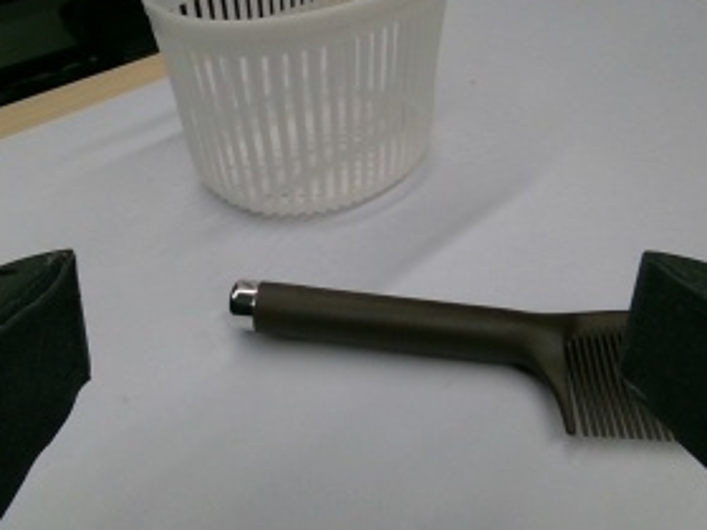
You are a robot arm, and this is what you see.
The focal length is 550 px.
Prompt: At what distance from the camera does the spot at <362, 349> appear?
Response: about 199 millimeters

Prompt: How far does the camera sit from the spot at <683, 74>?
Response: about 362 millimeters

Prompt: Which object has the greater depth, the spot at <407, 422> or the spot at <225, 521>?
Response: the spot at <407, 422>

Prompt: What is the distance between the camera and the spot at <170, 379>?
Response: about 189 millimeters

